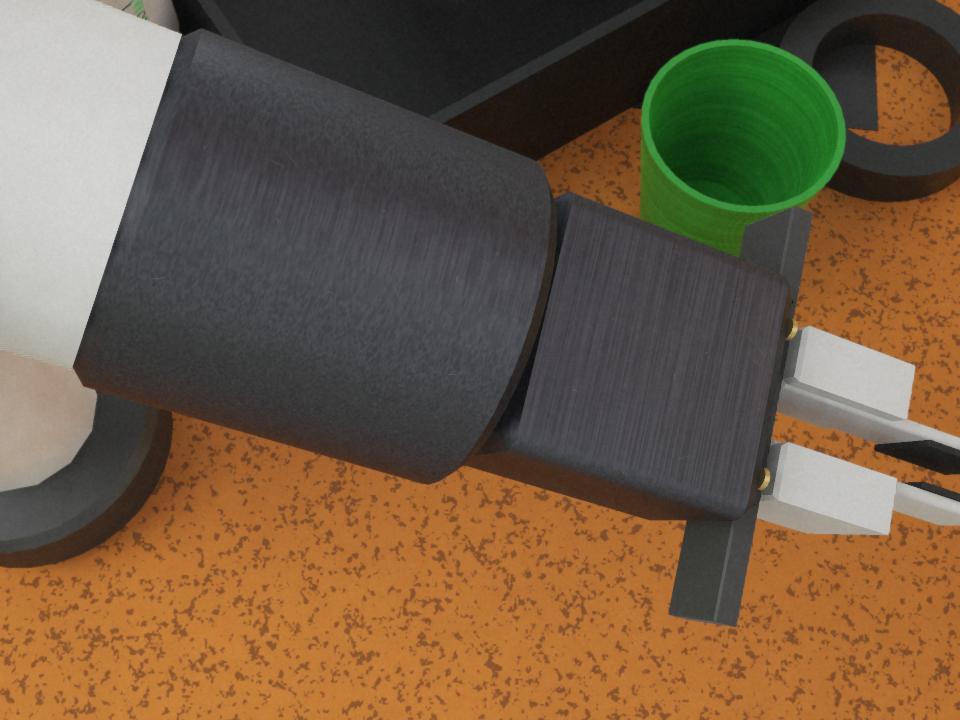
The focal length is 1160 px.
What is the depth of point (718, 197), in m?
0.55
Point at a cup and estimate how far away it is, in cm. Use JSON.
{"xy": [735, 140], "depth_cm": 52.9}
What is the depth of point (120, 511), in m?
0.47
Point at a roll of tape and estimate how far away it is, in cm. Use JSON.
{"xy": [915, 39], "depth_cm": 58.0}
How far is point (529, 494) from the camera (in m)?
0.50
